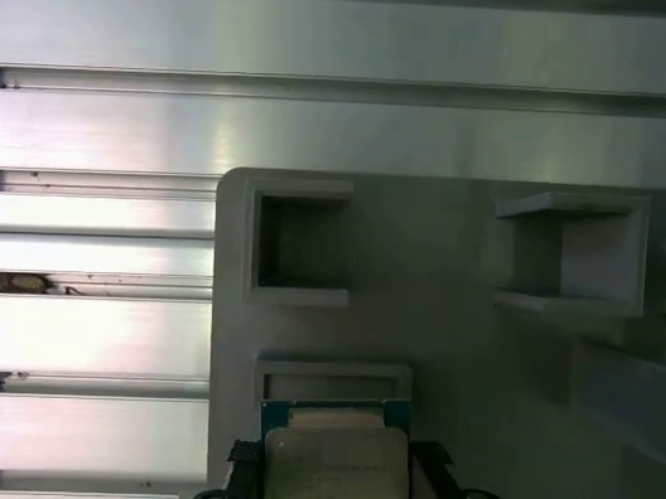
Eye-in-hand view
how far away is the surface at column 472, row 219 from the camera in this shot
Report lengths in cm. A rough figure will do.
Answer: 20 cm or so.
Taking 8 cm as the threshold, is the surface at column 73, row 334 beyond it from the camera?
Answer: Yes.
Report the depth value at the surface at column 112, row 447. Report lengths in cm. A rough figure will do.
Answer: Roughly 19 cm from the viewpoint.
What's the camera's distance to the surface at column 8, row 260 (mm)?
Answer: About 187 mm.
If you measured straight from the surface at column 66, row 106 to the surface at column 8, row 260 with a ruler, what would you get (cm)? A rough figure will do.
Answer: Roughly 6 cm.
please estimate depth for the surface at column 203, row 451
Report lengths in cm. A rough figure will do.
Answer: 19 cm.
